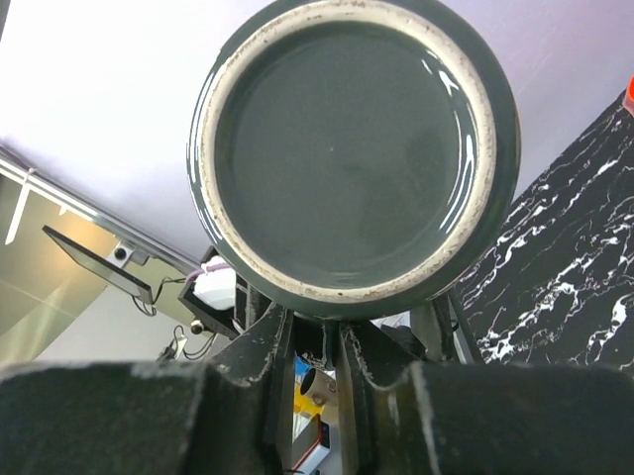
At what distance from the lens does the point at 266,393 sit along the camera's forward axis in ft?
0.196

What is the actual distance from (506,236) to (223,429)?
70.1 centimetres

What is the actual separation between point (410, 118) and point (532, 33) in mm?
683

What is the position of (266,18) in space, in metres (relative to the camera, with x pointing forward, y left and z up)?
(0.085, 0.012, 0.049)

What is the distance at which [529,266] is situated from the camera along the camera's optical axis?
0.577m

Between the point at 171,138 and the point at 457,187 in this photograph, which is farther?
the point at 171,138

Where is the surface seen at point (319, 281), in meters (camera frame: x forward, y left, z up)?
(0.092, 0.000, -0.009)

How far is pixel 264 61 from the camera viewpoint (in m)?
0.086

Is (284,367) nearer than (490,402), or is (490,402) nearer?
(490,402)

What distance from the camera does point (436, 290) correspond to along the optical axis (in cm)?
9.2

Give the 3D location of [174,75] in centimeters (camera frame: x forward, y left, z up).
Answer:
(66.9, 25.4, 28.9)

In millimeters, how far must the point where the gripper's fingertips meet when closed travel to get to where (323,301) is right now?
57

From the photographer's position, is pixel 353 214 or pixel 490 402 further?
pixel 353 214

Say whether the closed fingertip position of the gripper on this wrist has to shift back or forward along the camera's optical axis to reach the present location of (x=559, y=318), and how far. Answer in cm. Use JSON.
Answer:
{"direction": "forward", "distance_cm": 33.5}

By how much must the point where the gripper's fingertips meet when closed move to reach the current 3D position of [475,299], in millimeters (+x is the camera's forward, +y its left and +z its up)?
(497, -261, -77)

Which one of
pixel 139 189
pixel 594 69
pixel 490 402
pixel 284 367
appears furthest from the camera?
pixel 139 189

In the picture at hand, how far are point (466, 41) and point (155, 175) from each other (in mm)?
776

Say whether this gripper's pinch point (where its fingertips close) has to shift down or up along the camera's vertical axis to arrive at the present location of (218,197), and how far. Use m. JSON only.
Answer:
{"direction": "up", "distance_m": 0.030}

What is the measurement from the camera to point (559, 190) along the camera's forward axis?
60.9 cm

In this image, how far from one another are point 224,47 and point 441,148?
5.4 centimetres

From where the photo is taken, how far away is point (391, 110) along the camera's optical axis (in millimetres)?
86

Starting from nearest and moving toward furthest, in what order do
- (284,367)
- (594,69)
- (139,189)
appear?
(284,367)
(594,69)
(139,189)

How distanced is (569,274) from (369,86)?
532 millimetres

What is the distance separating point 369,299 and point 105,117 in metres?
0.787

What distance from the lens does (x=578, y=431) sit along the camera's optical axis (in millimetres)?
30

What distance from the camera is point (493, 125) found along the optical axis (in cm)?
8.3

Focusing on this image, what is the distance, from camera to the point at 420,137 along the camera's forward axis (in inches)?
3.39
